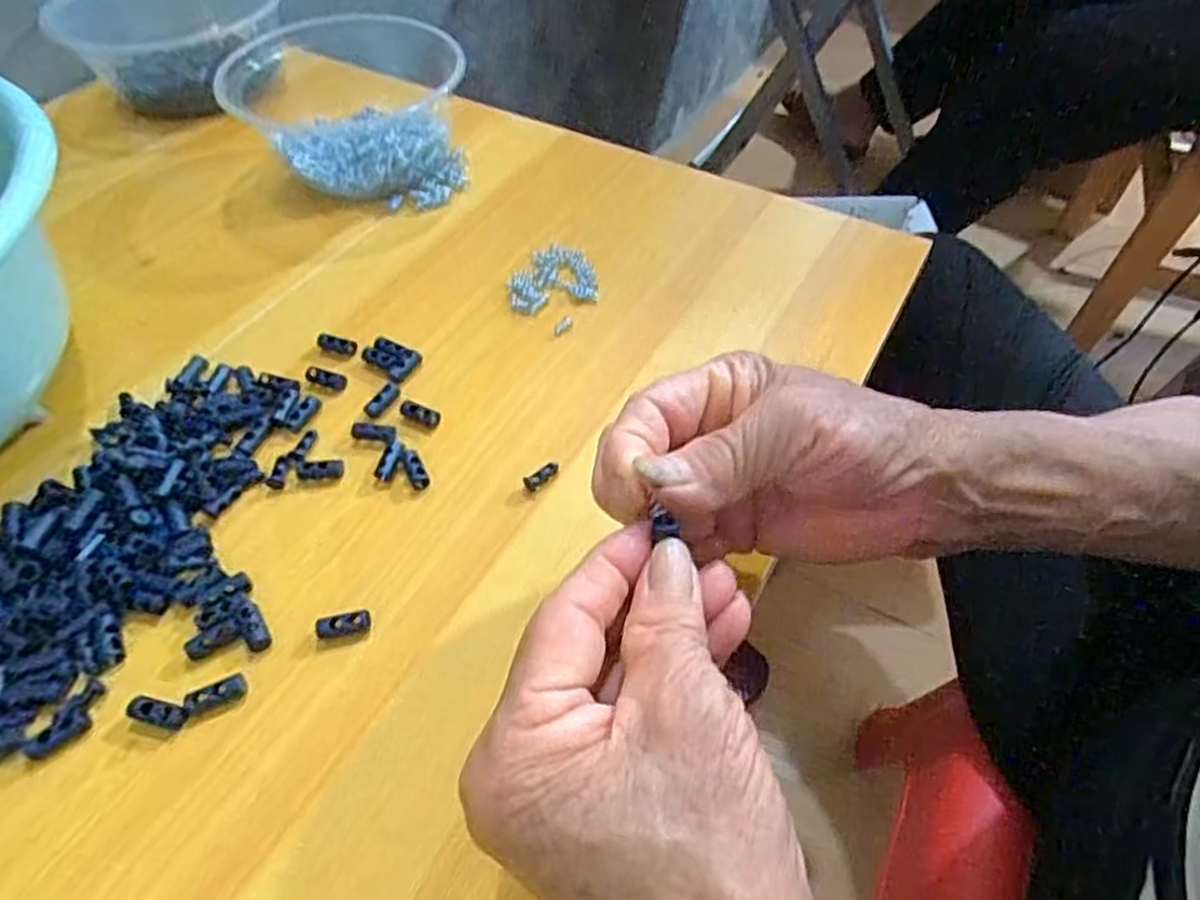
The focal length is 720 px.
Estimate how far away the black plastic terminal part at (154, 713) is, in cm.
25.1
